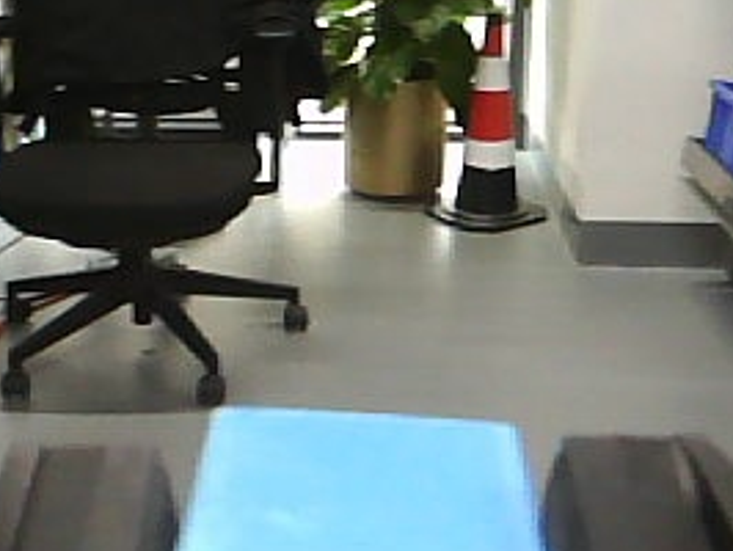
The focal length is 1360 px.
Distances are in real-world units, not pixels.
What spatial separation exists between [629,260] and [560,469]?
312.8cm

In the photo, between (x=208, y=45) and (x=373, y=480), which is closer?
(x=373, y=480)

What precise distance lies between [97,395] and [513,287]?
0.969 metres

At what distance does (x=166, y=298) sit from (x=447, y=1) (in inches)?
42.62

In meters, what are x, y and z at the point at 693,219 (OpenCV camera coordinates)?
(0.734, -0.128, 3.138)

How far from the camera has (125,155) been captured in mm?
2587

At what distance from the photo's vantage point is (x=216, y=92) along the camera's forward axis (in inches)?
109.08

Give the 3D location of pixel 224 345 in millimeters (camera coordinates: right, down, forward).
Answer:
(-278, 137, 2754)

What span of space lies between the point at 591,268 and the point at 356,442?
3.087 metres

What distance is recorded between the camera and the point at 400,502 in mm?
103

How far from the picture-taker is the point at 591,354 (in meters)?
2.738

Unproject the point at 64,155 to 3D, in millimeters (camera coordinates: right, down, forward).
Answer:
(-560, -223, 2577)

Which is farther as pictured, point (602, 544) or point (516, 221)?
point (516, 221)

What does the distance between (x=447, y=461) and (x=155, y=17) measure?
2676 millimetres

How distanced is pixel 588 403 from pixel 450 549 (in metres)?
2.475

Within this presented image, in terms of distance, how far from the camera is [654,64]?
119.12 inches

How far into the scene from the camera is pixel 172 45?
270.4 cm

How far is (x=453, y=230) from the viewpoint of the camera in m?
3.389

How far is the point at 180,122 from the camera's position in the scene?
112.68 inches

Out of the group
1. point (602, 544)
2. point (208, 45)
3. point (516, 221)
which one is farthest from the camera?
point (516, 221)

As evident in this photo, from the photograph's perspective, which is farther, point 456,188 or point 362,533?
point 456,188

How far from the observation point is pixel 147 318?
2.737 meters

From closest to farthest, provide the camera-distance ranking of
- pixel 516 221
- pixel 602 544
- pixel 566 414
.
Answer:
pixel 602 544, pixel 566 414, pixel 516 221
